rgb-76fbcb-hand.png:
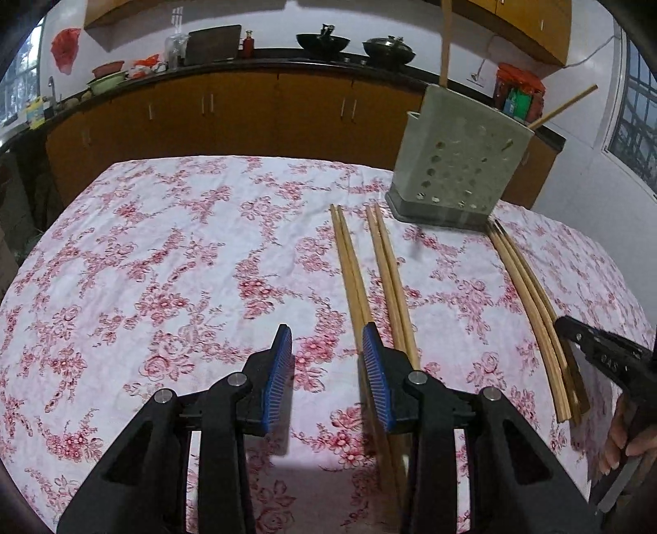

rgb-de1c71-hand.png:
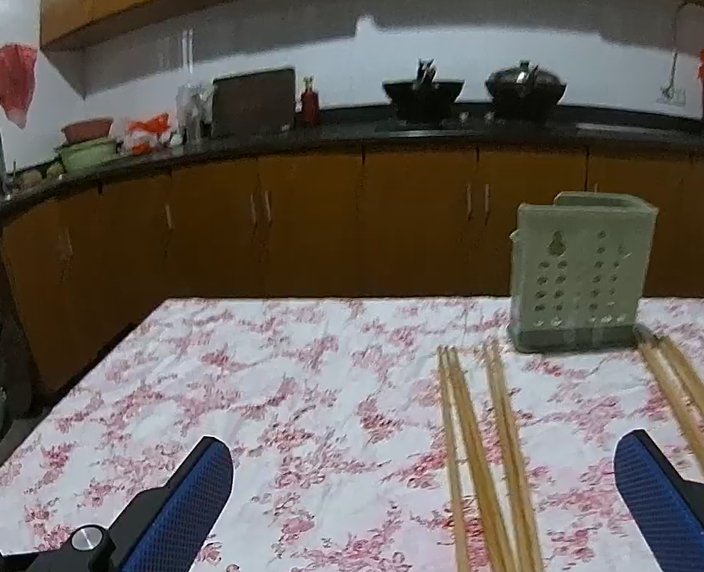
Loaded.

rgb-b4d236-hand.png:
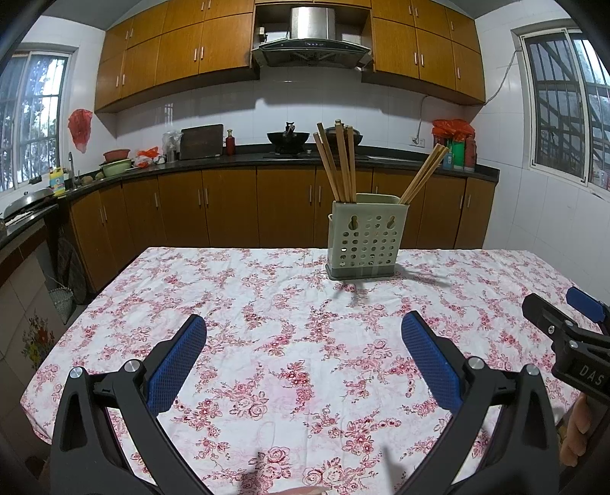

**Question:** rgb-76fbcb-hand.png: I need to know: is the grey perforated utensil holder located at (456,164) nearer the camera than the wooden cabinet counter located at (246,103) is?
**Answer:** yes

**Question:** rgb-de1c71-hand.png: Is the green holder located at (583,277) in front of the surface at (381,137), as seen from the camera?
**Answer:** yes

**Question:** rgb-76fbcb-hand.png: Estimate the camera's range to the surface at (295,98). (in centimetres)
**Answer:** roughly 108.7 cm

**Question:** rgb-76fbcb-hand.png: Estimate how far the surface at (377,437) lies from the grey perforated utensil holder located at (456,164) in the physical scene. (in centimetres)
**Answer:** roughly 23.7 cm

